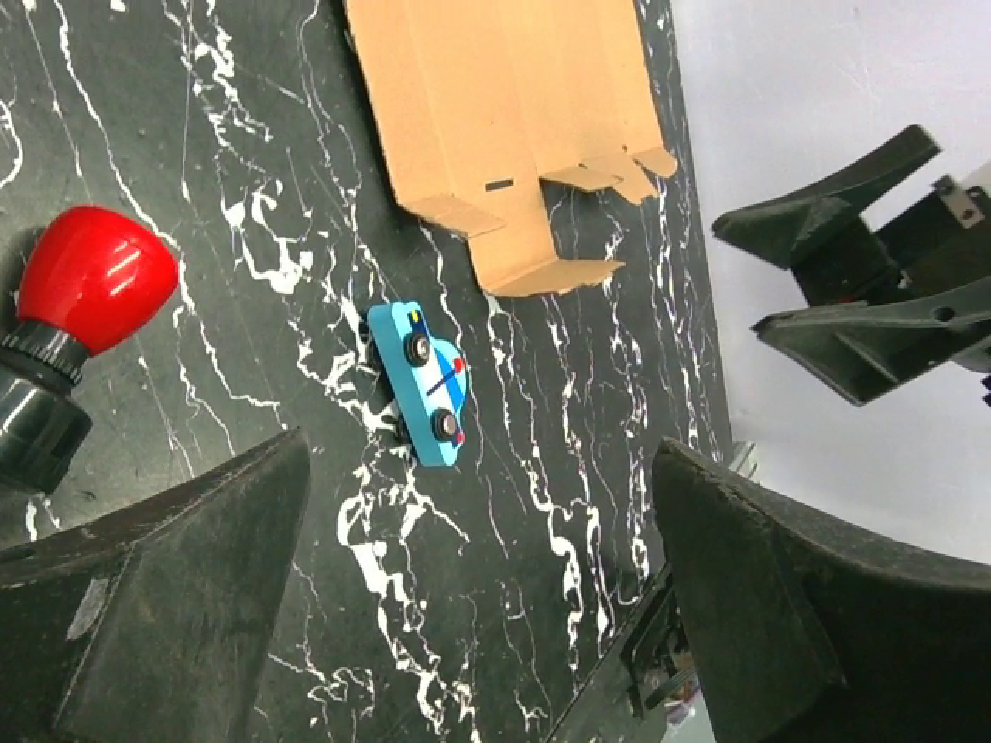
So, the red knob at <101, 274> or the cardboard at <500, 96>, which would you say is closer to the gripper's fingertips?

The red knob.

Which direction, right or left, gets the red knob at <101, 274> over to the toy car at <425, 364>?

Right.

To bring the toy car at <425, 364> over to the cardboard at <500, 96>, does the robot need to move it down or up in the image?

Up.

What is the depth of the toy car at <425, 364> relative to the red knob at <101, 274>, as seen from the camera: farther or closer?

Farther.

